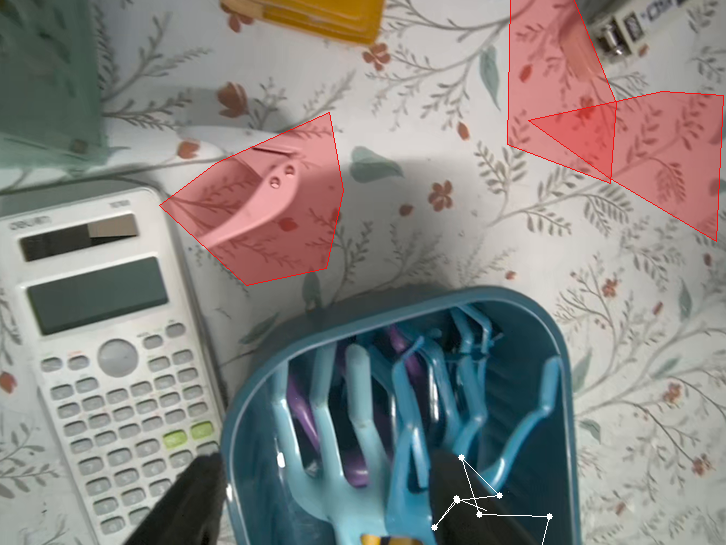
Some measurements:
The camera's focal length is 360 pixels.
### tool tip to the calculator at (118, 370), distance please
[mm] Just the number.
128

